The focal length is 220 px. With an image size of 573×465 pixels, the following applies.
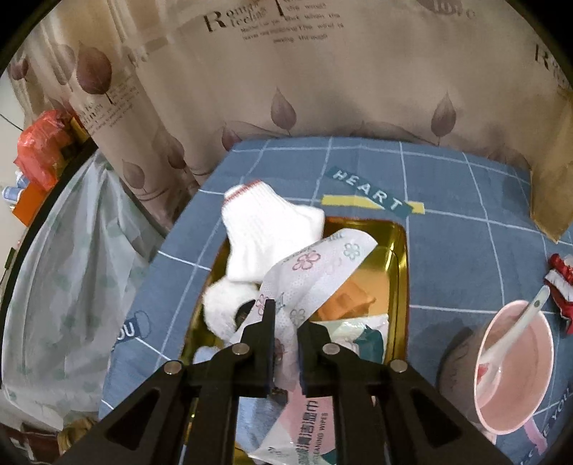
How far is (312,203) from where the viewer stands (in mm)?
286

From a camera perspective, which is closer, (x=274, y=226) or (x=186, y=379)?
(x=186, y=379)

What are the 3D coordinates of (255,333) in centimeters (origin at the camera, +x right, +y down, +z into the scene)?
(-1.2, 3.8, 9.0)

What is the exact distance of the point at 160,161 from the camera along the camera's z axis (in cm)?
49.2

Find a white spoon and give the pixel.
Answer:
(512, 336)

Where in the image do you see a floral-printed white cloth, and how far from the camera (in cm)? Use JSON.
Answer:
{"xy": [315, 271], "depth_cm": 11.9}

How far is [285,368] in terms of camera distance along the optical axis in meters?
0.094

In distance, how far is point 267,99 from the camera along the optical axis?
33.3cm

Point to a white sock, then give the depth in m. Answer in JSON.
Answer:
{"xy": [265, 229], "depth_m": 0.188}

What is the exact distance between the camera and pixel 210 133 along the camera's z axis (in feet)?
1.393

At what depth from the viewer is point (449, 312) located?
16.3 cm

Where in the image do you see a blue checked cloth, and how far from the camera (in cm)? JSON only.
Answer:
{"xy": [447, 222], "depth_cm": 21.5}

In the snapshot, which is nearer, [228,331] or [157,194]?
[228,331]

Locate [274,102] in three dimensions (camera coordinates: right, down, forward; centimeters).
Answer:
(-1.4, -26.0, 33.4)

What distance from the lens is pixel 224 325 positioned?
0.182 m

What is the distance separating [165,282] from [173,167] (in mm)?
422

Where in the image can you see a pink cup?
[516, 364]

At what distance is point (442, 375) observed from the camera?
0.131m

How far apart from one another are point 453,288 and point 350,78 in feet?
1.057

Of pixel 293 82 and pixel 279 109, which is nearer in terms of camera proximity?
pixel 293 82

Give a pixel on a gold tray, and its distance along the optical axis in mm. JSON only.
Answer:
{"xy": [400, 258], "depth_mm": 173}

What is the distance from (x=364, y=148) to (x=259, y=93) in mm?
211

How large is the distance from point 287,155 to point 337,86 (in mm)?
153
